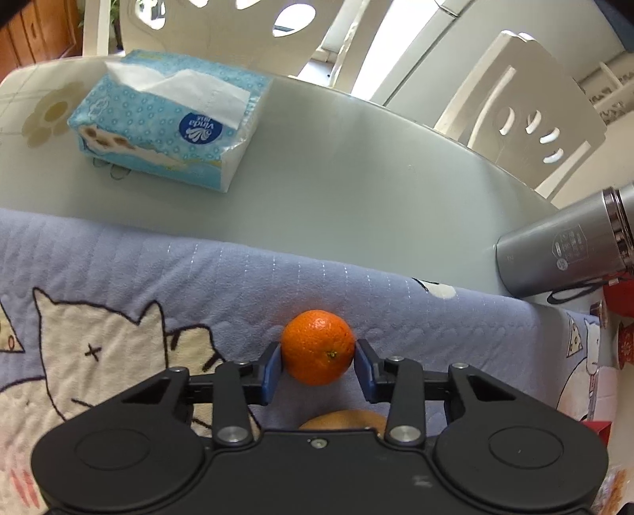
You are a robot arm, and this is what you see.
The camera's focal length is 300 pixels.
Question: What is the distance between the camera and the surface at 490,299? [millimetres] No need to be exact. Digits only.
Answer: 226

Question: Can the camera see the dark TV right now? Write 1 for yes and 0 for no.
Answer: 0

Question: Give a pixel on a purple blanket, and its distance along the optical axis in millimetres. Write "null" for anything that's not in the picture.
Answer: 198,277, 155 millimeters

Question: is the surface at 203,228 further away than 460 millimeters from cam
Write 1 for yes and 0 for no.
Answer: 0

